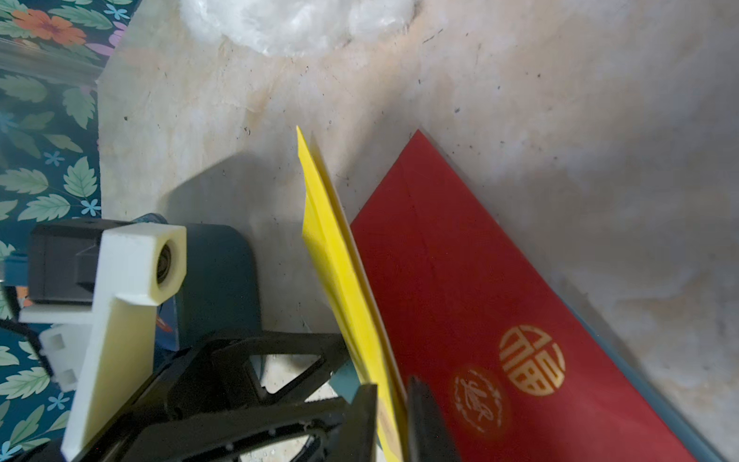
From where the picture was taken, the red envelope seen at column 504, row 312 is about 13.9 centimetres away.
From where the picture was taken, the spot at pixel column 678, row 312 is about 10.4 centimetres away.
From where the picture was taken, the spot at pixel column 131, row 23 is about 50.9 centimetres away.
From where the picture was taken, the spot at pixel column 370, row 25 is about 16.4 centimetres away.
